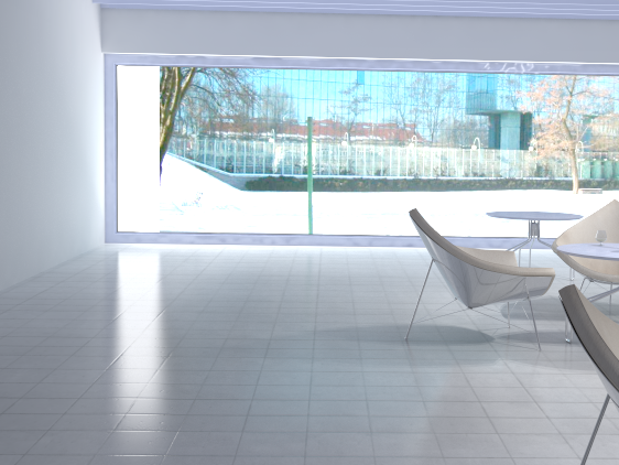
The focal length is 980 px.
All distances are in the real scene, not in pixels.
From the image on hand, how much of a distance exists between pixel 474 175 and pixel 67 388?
832 cm

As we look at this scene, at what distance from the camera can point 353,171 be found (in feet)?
39.7

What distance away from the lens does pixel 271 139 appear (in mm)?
12078

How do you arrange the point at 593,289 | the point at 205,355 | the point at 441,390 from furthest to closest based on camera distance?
the point at 593,289, the point at 205,355, the point at 441,390

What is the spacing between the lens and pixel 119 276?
810 cm

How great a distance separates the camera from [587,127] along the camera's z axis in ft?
39.3

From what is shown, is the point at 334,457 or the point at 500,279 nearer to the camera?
the point at 334,457

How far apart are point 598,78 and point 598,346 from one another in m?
10.1

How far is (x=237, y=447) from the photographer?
363 centimetres

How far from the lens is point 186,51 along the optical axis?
10.2 m

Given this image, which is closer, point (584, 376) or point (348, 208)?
point (584, 376)

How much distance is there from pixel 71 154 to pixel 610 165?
6.62 m

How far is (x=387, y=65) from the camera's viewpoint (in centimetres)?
1035

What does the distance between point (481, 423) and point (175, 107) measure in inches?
345

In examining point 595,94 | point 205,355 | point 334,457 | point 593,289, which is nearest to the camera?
point 334,457

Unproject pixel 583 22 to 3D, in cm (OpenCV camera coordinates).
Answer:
(288, -221, 1012)

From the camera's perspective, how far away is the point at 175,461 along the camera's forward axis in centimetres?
349

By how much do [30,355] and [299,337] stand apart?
4.82 feet

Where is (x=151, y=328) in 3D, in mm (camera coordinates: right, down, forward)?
(-937, 573, 5878)

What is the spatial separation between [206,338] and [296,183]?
665 cm

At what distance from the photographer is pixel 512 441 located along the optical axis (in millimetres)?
3717

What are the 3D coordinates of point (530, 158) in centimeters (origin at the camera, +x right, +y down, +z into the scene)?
(275, -93, 1203)

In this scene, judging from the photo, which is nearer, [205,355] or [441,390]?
[441,390]
